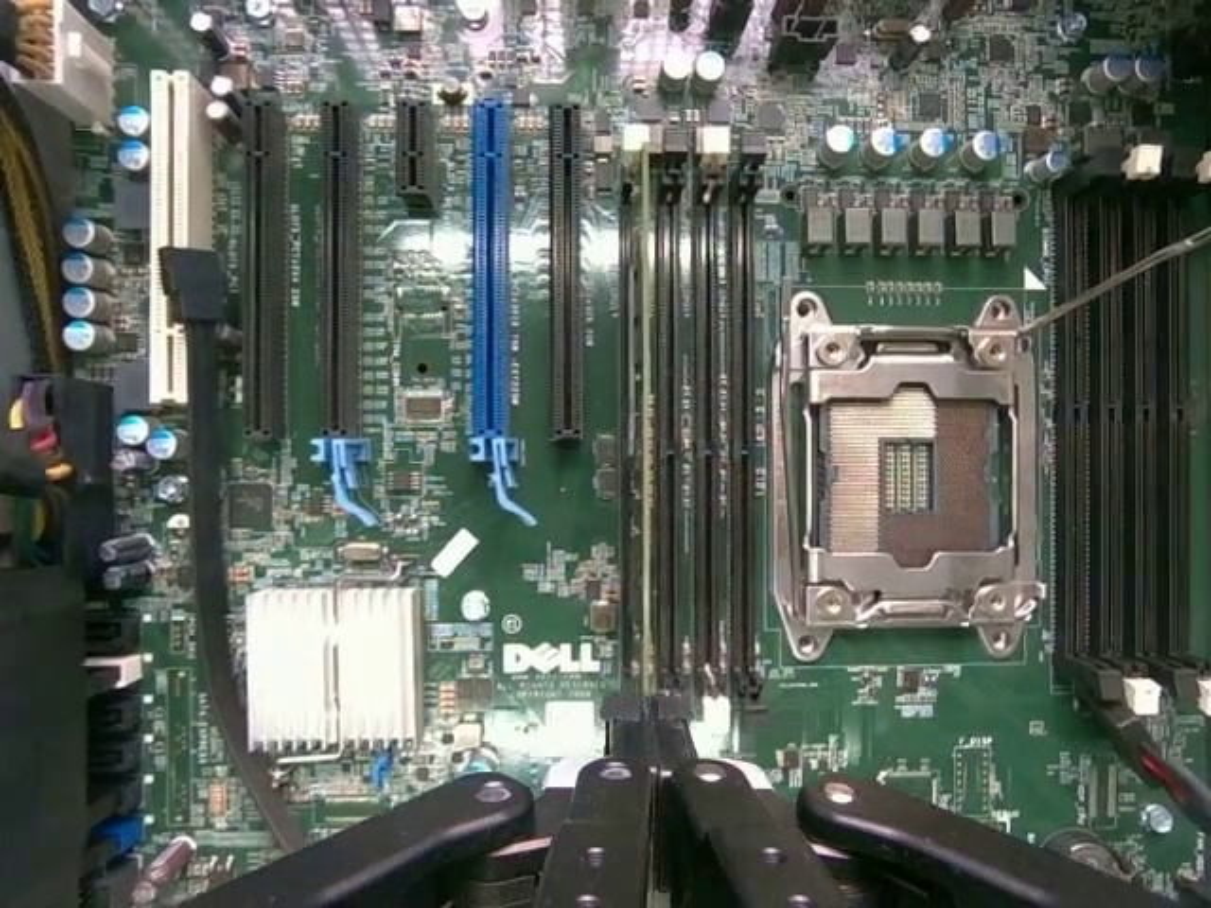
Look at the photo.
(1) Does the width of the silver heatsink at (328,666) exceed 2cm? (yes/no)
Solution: Yes
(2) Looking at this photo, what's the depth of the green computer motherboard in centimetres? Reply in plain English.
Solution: The camera is 20.7cm from the green computer motherboard.
